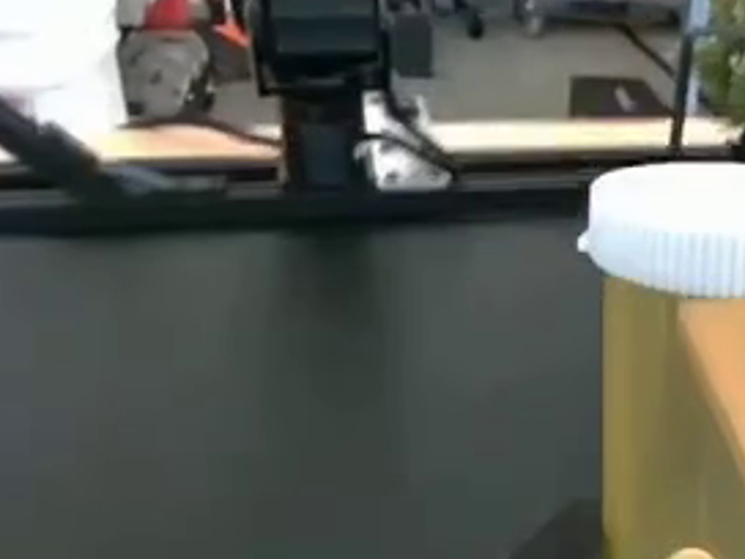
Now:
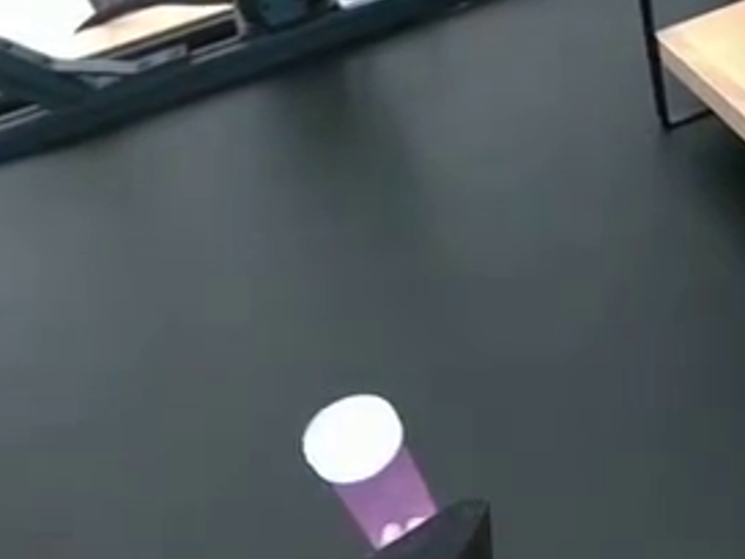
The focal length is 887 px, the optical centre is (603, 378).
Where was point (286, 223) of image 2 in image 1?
[273, 373]
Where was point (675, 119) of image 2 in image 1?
hidden
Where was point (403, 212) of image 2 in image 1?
[388, 395]
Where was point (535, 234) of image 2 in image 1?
[507, 451]
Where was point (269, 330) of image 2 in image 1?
[231, 476]
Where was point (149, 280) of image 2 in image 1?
[124, 393]
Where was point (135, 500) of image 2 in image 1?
out of view
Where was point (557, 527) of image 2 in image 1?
out of view
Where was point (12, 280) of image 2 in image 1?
out of view
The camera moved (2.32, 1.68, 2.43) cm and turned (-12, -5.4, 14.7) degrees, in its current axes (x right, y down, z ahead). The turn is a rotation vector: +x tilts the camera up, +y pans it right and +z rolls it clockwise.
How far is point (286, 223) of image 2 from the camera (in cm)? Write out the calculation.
In image 1: (273, 373)
Lens distortion: small
With the camera's turn undone = (273, 373) rotated by (12, 5.4, -14.7) degrees = (347, 262)
Parallax in x = 347 − 286 = 61 px
Pixels from centre = 347 − 603 = -256 px
Depth = (focal length × move right − pixels from centre × move ahead) / parallax = (887 × 2.32 − (-256) × 2.43) / 61 = (2057.84 − (-622.08)) / 61 = 2679.92 / 61 = 43.9 cm
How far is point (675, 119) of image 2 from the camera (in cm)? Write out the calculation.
In image 1: hidden, so can't triangulate
Depth by eye ≈ 43.2 cm
